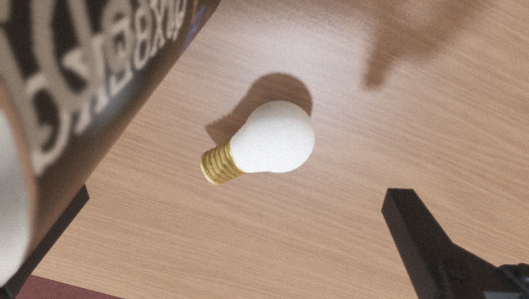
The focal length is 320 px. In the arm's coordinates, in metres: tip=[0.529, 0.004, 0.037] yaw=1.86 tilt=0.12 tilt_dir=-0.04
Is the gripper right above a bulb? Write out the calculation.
Bulb: pixel (262, 144)
Where the gripper would land: (245, 142)
Error right in the picture ≈ 0.007 m
Error up in the picture ≈ 0.003 m
Picture right, in the arm's axes = (cos(yaw), sin(yaw)) = (cos(1.86), sin(1.86)) = (-0.285, 0.958)
Picture up, in the arm's axes = (-sin(yaw), cos(yaw)) = (-0.958, -0.285)
Move = error right * picture right + error up * picture up = 0.007 * (-0.285, 0.958) + 0.003 * (-0.958, -0.285) = (-0.005, 0.006) m
New position = tip + move = (0.529, 0.004) + (-0.005, 0.006) = (0.524, 0.010) m
Length of the move = sqrt((-0.005)^2 + 0.006^2) = 0.008 m
Lined up (within 0.02 m)? 0.008 < 0.02, so yes
